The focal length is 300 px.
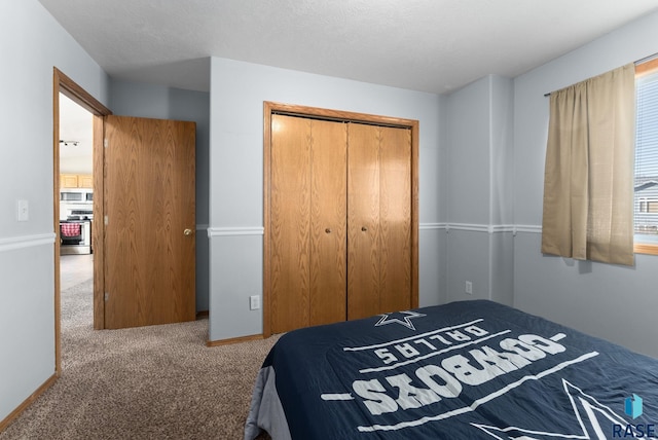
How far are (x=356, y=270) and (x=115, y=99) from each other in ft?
10.2

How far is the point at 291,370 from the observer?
1178mm

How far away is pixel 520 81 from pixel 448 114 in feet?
2.46

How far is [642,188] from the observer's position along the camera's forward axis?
2.20 meters

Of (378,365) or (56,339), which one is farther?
(56,339)

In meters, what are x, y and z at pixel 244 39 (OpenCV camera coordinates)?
(-0.67, -1.42, 2.40)

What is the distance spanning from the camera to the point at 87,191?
8.32 meters

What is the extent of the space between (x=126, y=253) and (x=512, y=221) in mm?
3908

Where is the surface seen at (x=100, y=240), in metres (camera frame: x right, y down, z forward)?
(-2.26, 0.20, 3.01)

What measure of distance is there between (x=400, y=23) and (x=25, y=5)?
237 cm

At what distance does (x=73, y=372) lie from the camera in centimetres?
218

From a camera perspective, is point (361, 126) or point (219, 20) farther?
point (361, 126)

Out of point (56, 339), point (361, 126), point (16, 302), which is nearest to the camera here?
point (16, 302)

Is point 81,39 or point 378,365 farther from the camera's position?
point 81,39

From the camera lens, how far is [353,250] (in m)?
3.19

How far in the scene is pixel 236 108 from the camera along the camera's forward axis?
2.75m

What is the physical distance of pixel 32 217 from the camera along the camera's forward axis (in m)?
1.90

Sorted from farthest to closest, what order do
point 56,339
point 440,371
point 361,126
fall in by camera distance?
point 361,126 > point 56,339 > point 440,371

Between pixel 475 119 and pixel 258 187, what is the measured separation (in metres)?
2.34

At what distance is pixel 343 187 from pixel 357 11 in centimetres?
153

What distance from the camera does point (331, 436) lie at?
0.80 m

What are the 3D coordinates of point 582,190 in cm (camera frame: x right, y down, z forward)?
(204, -24, 246)

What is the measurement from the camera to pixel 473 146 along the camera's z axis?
3209 mm
